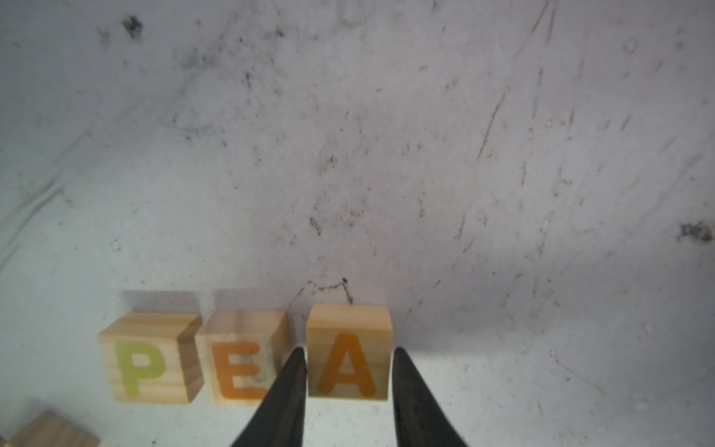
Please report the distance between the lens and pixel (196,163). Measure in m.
Maybe 0.090 m.
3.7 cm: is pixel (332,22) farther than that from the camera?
Yes.
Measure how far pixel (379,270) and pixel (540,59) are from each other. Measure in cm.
About 8.4 cm, straight-line.
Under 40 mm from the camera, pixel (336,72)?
No.
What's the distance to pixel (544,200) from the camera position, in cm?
It's 8.9 cm away.
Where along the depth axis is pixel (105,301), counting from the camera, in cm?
Depth: 10.5 cm.
